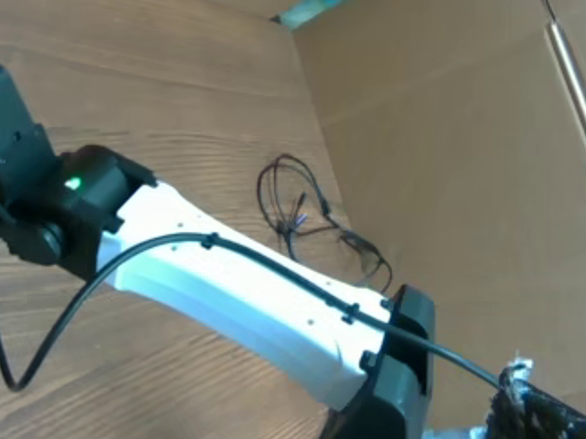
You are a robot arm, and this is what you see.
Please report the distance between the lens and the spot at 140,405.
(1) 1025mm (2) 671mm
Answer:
2
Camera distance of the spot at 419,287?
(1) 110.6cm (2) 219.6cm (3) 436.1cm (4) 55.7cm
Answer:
1
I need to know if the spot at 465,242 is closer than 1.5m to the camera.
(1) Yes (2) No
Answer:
1
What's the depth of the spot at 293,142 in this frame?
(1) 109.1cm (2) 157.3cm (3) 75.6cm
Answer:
1
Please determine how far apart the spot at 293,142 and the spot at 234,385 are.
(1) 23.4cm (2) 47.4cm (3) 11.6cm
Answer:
2
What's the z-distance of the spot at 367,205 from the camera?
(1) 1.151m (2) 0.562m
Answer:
1
